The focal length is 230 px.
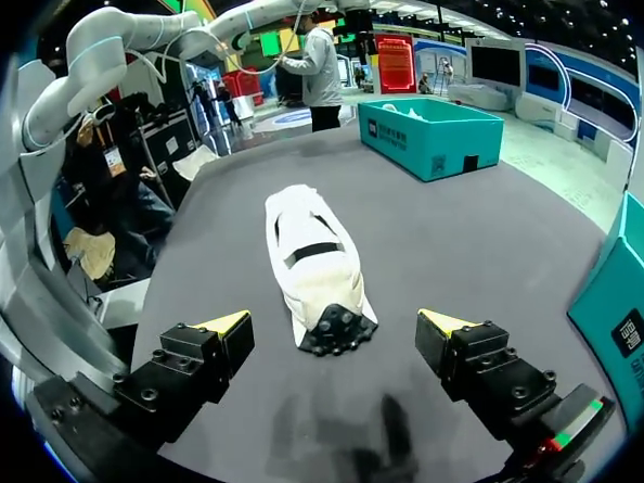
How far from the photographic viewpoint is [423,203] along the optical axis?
41.0cm

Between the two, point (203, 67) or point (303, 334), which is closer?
point (303, 334)

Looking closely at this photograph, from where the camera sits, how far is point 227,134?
5145 mm

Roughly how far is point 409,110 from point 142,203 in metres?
1.50

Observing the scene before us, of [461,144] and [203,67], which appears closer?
[461,144]

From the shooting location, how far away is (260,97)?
632.3 centimetres

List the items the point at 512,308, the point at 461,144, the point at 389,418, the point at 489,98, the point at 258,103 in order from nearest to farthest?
the point at 389,418 → the point at 512,308 → the point at 461,144 → the point at 489,98 → the point at 258,103

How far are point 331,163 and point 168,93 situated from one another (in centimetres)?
504.4

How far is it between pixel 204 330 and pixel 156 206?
147.6cm

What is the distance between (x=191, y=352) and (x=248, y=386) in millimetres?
186

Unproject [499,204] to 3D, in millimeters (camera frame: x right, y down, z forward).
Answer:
(365, -73, 367)

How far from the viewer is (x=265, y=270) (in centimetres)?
34.4

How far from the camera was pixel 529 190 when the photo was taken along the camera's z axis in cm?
38.3

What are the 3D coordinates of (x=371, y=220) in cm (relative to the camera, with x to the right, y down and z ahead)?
(8.6, -3.6, 39.4)

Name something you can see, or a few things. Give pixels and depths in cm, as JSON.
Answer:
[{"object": "sneaker", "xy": [313, 261], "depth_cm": 17.8}]

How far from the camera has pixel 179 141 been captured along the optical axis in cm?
192.4

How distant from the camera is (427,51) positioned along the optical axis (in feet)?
14.87

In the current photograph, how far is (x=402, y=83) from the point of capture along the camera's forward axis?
5.40 m
